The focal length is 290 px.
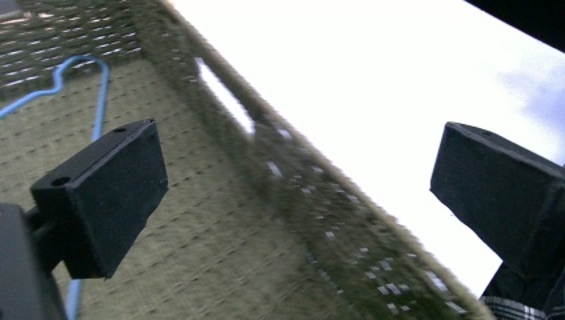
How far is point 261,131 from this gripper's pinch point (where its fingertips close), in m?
0.08

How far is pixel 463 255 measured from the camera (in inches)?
10.29

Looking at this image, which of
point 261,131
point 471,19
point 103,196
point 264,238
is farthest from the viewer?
point 471,19

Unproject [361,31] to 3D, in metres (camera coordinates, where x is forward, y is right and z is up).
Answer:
(0.453, 0.124, 0.203)

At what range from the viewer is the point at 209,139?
0.939ft

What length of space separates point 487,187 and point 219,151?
236 mm

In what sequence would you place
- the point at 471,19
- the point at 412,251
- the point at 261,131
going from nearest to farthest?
the point at 412,251
the point at 261,131
the point at 471,19

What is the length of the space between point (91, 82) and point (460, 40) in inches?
21.59

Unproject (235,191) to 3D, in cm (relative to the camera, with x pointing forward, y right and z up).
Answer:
(25.9, -4.2, -2.8)

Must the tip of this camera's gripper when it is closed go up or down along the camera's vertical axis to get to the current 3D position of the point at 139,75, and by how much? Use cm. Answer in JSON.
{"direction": "up", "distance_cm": 9.0}

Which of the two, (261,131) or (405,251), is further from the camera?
(261,131)

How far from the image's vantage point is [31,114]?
272 mm

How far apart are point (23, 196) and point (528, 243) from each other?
1.010 ft

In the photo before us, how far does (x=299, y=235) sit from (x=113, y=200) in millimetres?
181

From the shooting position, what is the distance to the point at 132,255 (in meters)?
0.22

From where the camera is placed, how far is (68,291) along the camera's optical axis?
19.5 centimetres

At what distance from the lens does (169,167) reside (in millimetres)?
263

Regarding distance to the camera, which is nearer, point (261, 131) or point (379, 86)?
point (261, 131)

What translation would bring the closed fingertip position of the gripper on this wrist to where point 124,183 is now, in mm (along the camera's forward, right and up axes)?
(-35, -45, -10)

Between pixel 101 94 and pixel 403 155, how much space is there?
0.33 meters

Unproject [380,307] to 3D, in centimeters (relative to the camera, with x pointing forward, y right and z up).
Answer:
(17.7, 6.0, -9.1)

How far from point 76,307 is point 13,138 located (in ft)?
0.55

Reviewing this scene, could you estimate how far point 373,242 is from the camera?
14.6 centimetres

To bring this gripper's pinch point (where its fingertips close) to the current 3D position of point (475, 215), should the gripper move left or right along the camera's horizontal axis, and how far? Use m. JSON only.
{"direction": "right", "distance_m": 0.048}

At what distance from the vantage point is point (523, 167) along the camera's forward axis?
65mm

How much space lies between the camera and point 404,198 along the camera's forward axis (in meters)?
0.29
